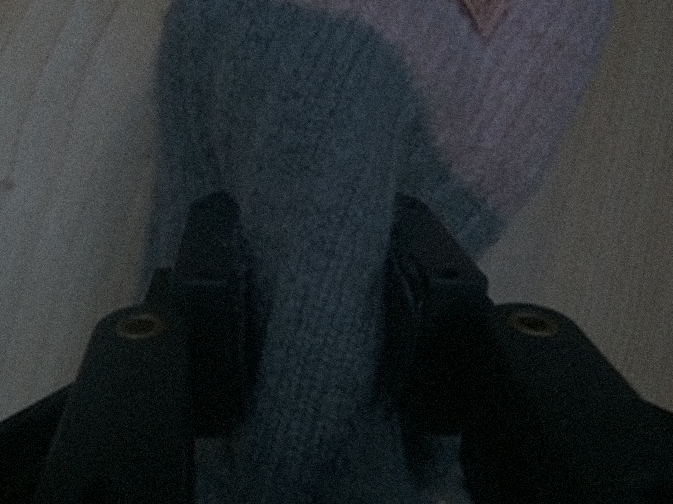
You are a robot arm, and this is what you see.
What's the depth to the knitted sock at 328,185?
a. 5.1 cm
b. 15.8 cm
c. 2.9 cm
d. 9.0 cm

d. 9.0 cm

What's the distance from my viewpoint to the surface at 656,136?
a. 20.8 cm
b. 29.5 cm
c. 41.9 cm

a. 20.8 cm

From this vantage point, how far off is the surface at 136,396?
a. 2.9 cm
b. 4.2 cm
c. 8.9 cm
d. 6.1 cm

d. 6.1 cm

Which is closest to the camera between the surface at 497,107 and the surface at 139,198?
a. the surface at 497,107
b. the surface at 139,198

a. the surface at 497,107

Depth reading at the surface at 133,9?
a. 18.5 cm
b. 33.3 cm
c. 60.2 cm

a. 18.5 cm

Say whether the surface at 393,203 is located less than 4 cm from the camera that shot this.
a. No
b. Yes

a. No

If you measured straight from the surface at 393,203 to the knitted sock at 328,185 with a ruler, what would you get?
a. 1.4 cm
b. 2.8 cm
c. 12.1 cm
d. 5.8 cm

a. 1.4 cm

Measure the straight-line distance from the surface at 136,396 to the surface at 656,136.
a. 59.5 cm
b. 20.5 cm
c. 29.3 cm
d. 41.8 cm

b. 20.5 cm

